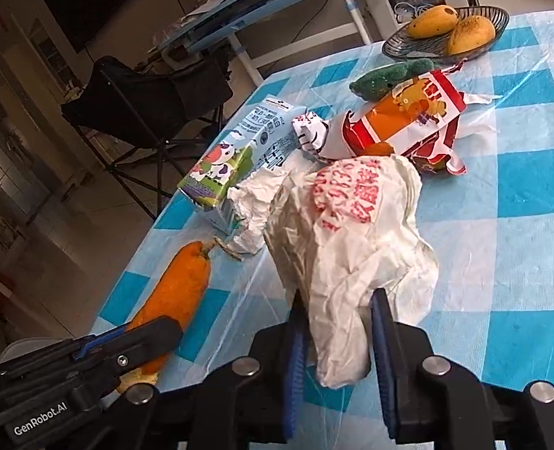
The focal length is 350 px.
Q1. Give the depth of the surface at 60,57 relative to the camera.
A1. I'd estimate 252.0 centimeters.

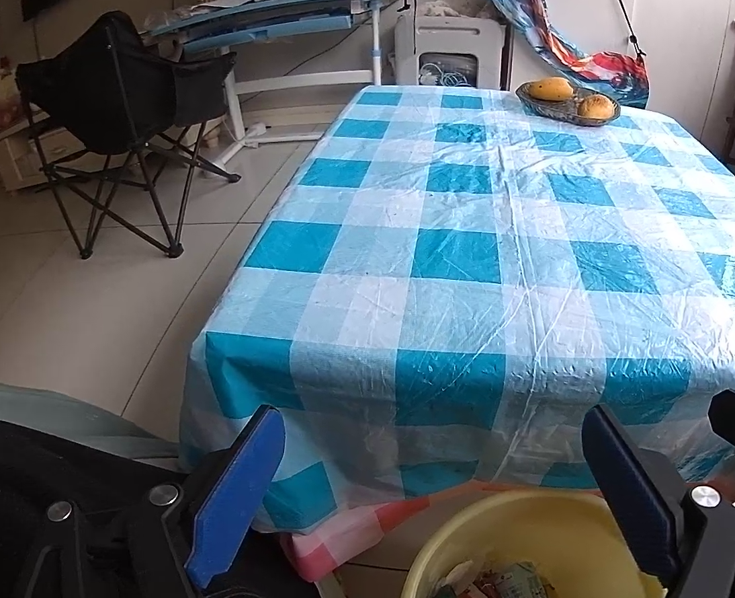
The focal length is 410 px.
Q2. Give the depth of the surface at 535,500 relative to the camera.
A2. I'd estimate 29.3 centimeters.

